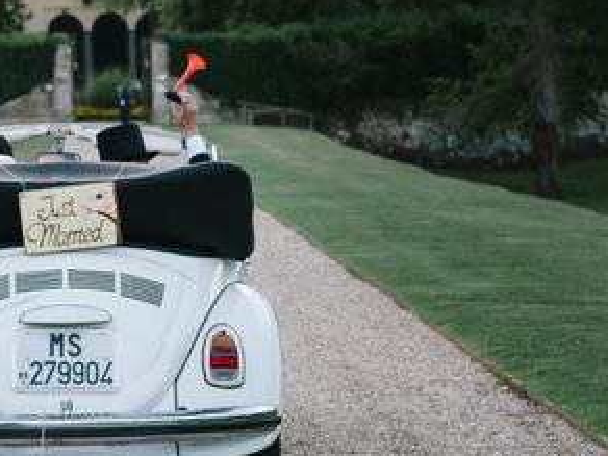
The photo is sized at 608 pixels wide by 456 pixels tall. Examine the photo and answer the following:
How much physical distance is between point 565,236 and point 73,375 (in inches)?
748

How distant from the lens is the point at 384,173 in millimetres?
44817

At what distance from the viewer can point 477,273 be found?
22.2 m

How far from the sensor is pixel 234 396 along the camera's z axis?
9978 millimetres

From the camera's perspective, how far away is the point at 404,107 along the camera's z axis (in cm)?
7191

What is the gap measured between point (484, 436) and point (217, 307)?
2746 millimetres

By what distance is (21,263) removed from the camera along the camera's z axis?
10.0 m

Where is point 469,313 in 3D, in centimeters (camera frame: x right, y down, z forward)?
(138, 71, 1860)

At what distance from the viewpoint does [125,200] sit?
10164 mm

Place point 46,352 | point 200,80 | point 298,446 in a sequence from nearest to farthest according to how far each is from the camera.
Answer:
point 46,352 → point 298,446 → point 200,80

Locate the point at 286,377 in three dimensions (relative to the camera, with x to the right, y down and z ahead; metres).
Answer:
(-0.12, 1.00, 14.80)

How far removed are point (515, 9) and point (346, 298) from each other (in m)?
44.9

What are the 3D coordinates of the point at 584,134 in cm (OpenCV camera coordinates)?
(926, -310, 7417)

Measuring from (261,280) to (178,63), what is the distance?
48.6 meters

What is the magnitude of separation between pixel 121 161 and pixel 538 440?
2723mm

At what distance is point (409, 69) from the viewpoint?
2817 inches

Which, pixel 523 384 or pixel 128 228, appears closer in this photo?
pixel 128 228

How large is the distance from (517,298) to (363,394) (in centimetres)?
587

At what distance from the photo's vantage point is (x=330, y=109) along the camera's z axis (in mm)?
70816

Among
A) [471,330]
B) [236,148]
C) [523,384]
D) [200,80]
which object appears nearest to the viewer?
[523,384]

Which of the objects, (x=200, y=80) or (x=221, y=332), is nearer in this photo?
(x=221, y=332)

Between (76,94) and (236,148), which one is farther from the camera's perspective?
(76,94)

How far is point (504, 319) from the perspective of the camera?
18016 mm
